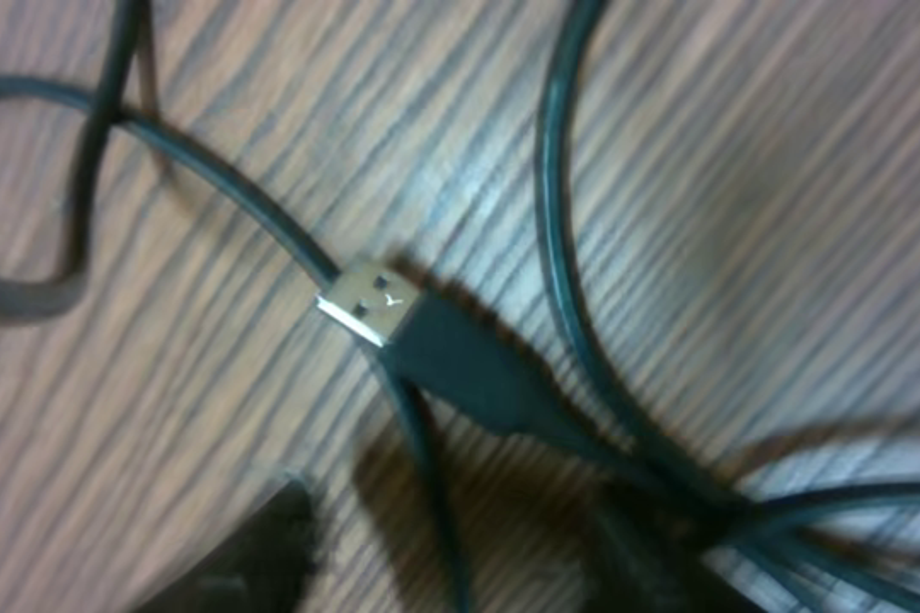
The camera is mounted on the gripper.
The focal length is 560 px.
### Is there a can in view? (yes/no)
No.

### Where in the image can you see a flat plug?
column 370, row 303

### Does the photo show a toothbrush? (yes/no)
No.

